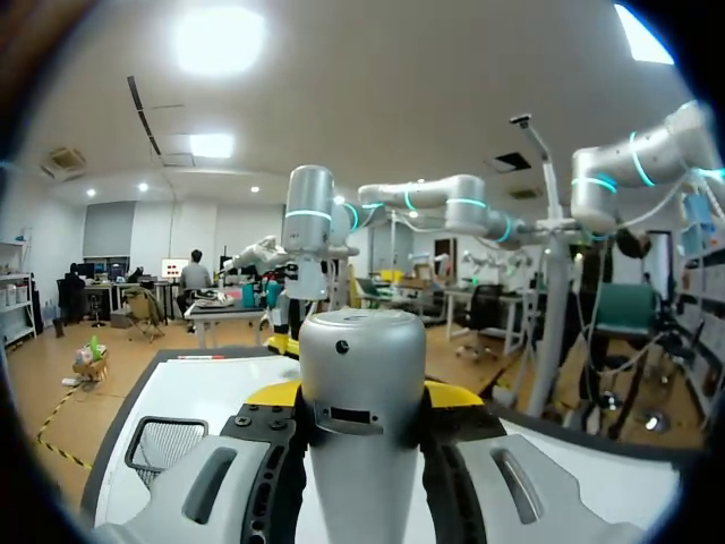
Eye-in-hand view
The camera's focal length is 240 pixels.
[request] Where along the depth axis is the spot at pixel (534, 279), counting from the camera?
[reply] 4.07m
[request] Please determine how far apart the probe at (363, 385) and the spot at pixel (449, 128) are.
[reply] 2.89m
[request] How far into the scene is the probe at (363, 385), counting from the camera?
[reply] 0.07m
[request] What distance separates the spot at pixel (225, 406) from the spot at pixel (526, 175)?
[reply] 4.19m
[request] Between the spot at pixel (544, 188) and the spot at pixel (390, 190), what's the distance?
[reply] 4.03m
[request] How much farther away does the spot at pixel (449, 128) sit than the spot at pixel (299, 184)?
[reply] 1.74m
